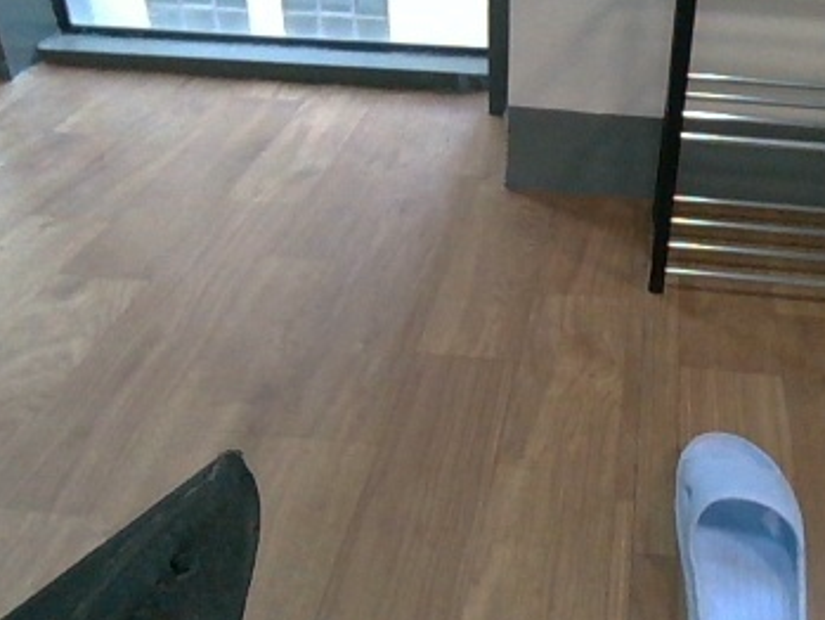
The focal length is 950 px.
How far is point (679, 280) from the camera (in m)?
1.058
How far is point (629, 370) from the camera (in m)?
0.924
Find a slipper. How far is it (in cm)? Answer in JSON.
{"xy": [741, 533], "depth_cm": 71.7}
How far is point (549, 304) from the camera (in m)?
1.022
